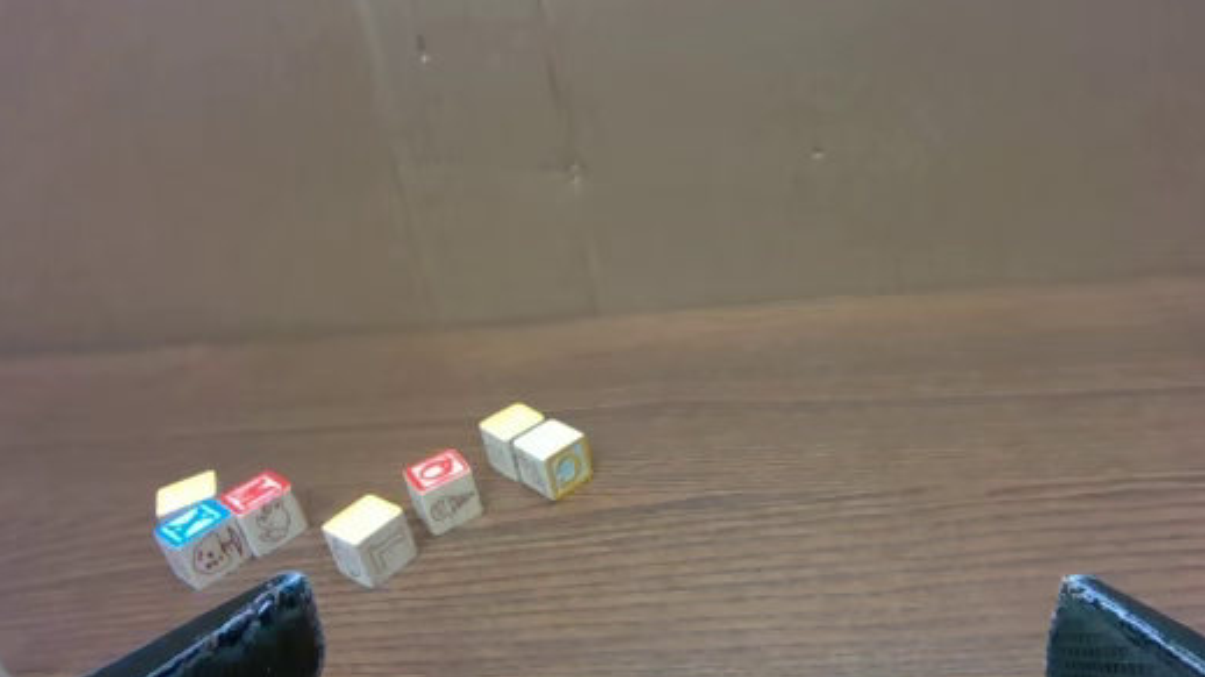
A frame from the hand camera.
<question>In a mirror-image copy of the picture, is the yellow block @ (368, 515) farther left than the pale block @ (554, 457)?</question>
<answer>No.</answer>
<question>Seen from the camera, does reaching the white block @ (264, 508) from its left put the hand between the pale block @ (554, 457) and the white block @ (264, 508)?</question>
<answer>No.</answer>
